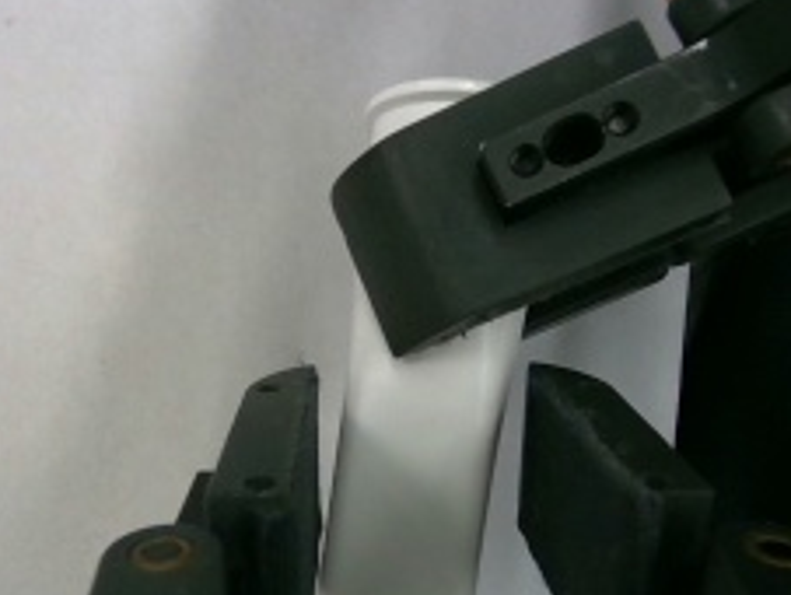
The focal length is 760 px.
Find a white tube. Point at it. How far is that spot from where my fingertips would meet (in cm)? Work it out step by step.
Where the fingertips would meet: at (424, 425), depth ~ 11.4 cm
White tube: at (425, 400), depth ~ 9.2 cm
Forward = object depth - fingertip depth = 9.2 - 11.4 = -2.2 cm
Right of the fingertips ~ -0.2 cm
Down from the fingertips ~ -0.4 cm
Total distance = sqrt(forward**2 + right**2 + down**2) = sqrt((-2.2)**2 + (-0.2)**2 + (-0.4)**2) = 2.2 cm
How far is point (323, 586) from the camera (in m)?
0.10
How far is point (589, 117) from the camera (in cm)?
7.4
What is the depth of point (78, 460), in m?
0.14
